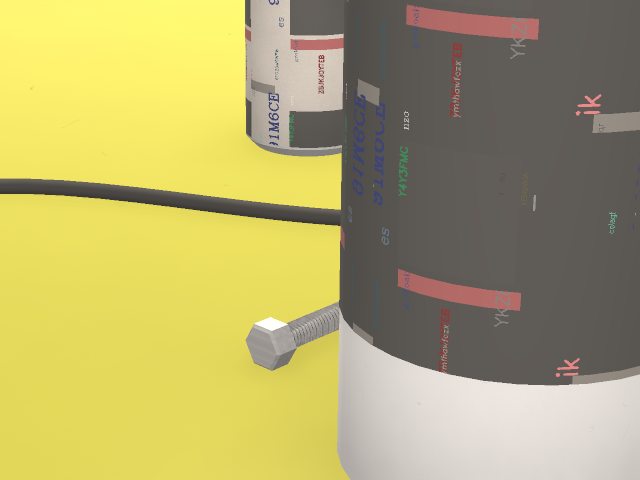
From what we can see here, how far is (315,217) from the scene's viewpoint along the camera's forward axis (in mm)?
516

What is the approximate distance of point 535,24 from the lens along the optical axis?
11.04 inches

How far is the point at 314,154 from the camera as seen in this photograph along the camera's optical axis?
1.955 feet

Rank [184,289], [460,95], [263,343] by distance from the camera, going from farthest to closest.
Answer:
[184,289], [263,343], [460,95]

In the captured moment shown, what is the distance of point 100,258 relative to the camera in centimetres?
48.5

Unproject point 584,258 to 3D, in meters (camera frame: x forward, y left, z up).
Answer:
(0.298, -0.055, -0.004)

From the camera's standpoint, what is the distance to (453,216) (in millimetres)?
300

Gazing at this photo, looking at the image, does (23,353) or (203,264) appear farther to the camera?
(203,264)

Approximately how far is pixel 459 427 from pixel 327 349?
0.11 metres

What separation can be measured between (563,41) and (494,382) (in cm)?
7.6

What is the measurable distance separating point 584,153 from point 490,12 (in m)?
0.04

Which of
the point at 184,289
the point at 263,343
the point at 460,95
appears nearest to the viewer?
the point at 460,95

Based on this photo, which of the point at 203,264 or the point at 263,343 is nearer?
the point at 263,343

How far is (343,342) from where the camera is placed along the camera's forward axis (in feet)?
1.12

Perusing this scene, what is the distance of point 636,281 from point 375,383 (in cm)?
6.5

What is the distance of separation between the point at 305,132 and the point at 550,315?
0.30 m

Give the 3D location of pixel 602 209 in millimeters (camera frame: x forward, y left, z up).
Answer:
(294, -59, 6)

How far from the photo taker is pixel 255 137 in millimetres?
602

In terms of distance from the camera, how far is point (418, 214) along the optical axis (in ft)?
1.00

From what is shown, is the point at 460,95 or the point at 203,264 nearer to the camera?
the point at 460,95

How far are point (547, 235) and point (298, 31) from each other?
11.68 inches

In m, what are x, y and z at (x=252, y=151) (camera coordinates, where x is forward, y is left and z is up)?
(0.603, 0.029, 0.038)

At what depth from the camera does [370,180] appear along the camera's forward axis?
31.4 centimetres
